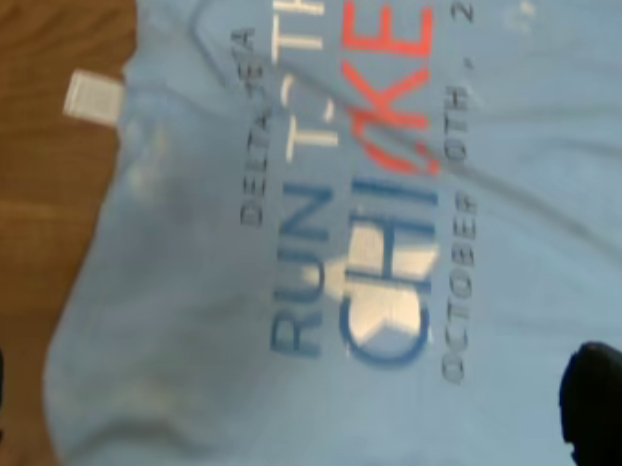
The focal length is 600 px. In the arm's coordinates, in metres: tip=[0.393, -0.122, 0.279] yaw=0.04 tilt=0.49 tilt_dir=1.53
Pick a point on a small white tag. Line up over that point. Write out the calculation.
Small white tag: at (94, 98)
Going straight down, the gripper lands at: (265, 222)
Error right in the image ≈ -0.109 m
Error up in the image ≈ 0.077 m
Image right, in the arm's axes = (cos(yaw), sin(yaw)) = (cos(0.04), sin(0.04)) = (0.999, 0.040)
Image up, in the arm's axes = (-sin(yaw), cos(yaw)) = (-0.040, 0.999)
Move = error right × image right + error up × image up = -0.109 × (0.999, 0.040) + 0.077 × (-0.040, 0.999) = (-0.112, 0.073) m
Goal = tip + move = (0.393, -0.122) + (-0.112, 0.073) = (0.281, -0.049) m
Distance to move = √((-0.112)² + 0.073²) = 0.134 m
Lined up before the move (within 0.02 m)? 0.134 ≥ 0.02, so no
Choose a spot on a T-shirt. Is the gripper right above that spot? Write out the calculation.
T-shirt: at (494, 127)
Going straight down, the gripper lands at: (265, 222)
Error right in the image ≈ 0.146 m
Error up in the image ≈ 0.061 m
Image right, in the arm's axes = (cos(yaw), sin(yaw)) = (cos(0.04), sin(0.04)) = (0.999, 0.040)
Image up, in the arm's axes = (-sin(yaw), cos(yaw)) = (-0.040, 0.999)
Move = error right × image right + error up × image up = 0.146 × (0.999, 0.040) + 0.061 × (-0.040, 0.999) = (0.143, 0.067) m
Goal = tip + move = (0.393, -0.122) + (0.143, 0.067) = (0.536, -0.055) m
Distance to move = √(0.143² + 0.067²) = 0.158 m
Lined up (within 0.02 m)? 0.158 ≥ 0.02, so no
